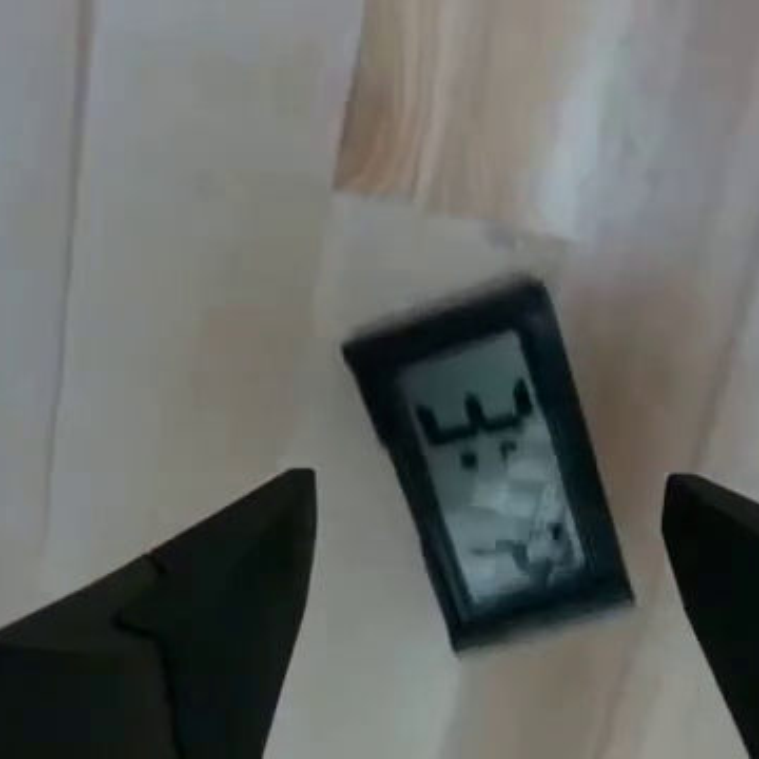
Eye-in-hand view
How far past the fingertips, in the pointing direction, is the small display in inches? 0.5 inches.
